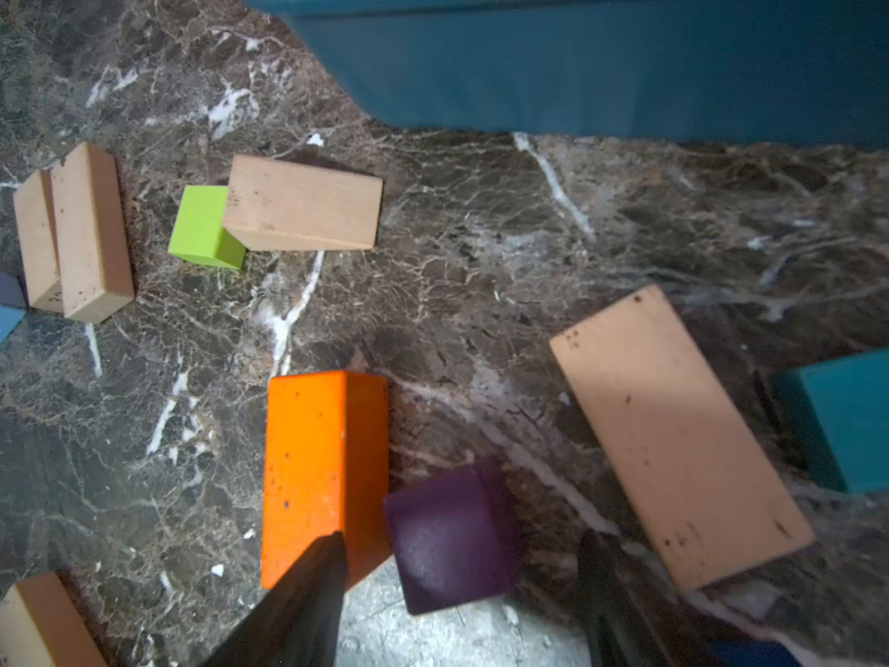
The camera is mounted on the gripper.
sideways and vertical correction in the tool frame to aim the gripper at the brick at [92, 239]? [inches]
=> 7.1 in left, then 1.9 in up
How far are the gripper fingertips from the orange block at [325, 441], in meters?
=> 0.049 m
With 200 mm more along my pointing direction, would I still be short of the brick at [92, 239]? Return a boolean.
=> False
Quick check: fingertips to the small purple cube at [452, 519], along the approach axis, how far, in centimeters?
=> 0.6 cm
